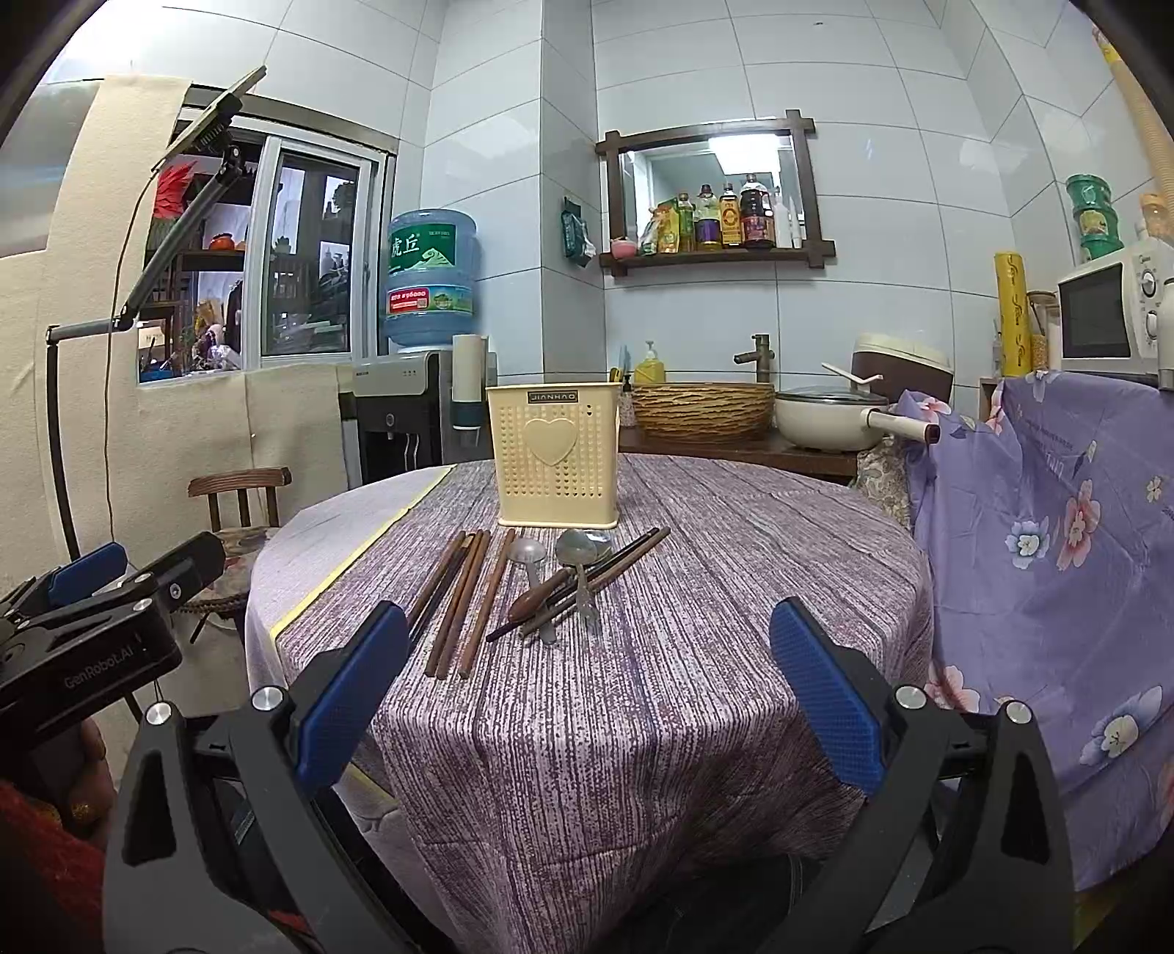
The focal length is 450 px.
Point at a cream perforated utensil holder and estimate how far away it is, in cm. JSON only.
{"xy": [556, 435], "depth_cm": 47.1}
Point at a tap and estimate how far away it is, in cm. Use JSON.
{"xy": [760, 356], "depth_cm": 122.8}
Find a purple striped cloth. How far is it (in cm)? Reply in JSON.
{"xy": [585, 773], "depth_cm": 18.2}
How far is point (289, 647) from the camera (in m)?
0.24
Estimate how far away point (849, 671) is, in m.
0.08
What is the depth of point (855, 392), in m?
0.89
